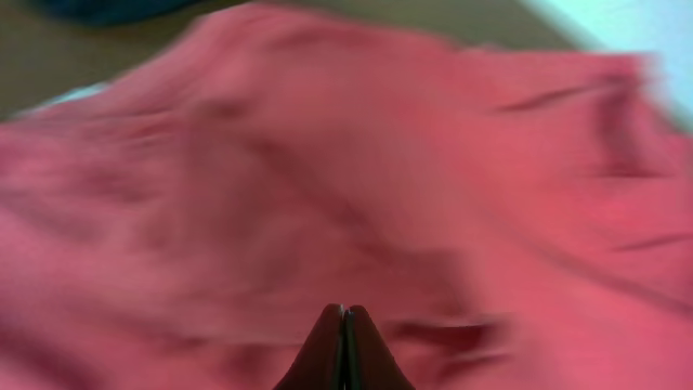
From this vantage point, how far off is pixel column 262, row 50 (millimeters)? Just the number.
218
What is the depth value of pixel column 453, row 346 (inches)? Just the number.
6.4
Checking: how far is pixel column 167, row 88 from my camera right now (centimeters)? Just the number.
19.4
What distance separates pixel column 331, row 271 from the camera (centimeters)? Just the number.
16.7
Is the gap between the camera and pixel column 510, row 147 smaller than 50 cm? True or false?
true
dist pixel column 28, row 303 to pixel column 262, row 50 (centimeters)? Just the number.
17.2
